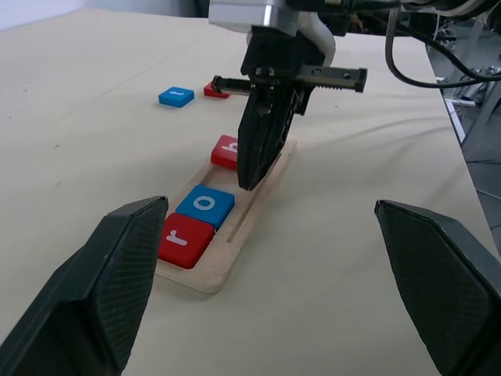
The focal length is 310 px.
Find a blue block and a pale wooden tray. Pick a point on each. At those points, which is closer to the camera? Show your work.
Blue block: pixel (206, 204), depth: about 19.1 cm
Pale wooden tray: pixel (207, 277), depth: about 15.7 cm
Comparison: 15.7 < 19.1
Answer: pale wooden tray
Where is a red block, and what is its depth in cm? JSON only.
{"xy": [186, 236], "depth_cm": 17.2}
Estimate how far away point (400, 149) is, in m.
0.275
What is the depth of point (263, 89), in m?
0.193
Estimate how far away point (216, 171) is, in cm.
22.4
